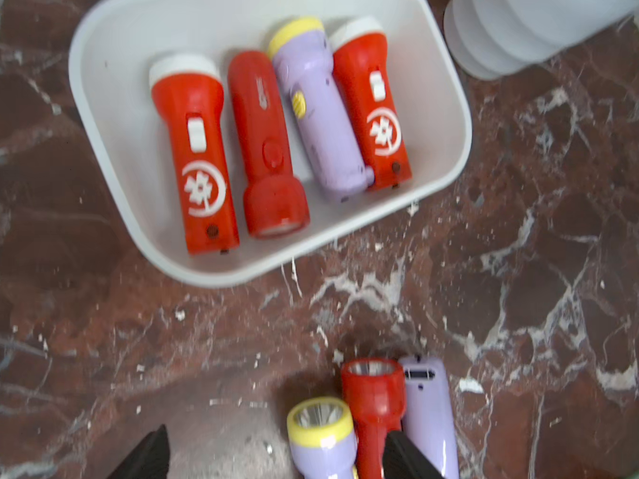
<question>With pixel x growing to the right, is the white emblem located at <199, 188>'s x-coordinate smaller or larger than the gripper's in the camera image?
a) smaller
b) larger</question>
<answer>a</answer>
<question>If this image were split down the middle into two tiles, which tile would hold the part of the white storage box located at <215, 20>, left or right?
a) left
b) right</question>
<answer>a</answer>
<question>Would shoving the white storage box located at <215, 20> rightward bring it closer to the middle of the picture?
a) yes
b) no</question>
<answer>a</answer>
